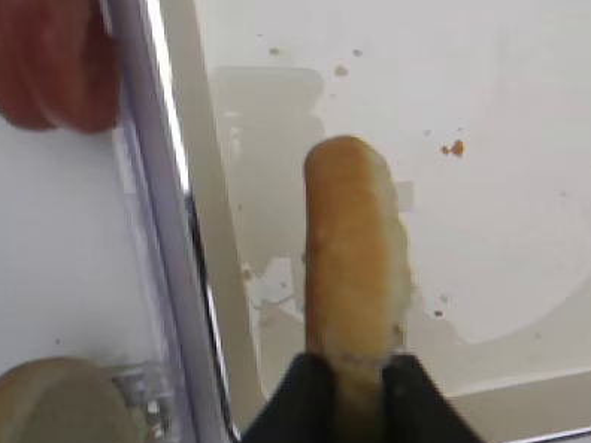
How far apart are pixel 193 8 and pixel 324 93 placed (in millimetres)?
47

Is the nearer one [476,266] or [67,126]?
[67,126]

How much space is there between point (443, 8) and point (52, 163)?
133 millimetres

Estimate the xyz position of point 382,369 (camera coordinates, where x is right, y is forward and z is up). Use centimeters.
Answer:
(1.3, 10.9, -2.2)

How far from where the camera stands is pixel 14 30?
0.17m

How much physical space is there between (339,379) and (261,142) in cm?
13.7

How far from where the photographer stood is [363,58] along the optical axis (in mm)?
234

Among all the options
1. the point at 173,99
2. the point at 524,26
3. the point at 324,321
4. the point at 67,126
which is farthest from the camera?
the point at 524,26

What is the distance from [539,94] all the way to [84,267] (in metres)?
0.16

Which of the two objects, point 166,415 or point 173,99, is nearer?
point 173,99

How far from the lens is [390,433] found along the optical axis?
96 mm

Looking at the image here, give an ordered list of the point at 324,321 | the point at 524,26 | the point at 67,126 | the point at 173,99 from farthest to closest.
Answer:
the point at 524,26, the point at 173,99, the point at 67,126, the point at 324,321

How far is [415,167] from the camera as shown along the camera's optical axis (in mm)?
241

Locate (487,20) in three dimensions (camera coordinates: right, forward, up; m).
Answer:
(0.061, 0.232, 0.065)

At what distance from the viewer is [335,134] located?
0.24 m

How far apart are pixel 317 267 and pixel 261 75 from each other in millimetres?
128

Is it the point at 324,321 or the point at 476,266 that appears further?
the point at 476,266

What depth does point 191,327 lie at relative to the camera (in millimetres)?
248

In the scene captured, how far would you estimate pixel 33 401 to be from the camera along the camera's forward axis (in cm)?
18.9

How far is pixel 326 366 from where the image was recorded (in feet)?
0.36

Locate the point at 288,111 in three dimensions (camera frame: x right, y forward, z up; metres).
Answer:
(-0.002, 0.236, 0.035)

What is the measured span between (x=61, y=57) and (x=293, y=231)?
9.7 centimetres

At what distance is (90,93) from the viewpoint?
0.18 m
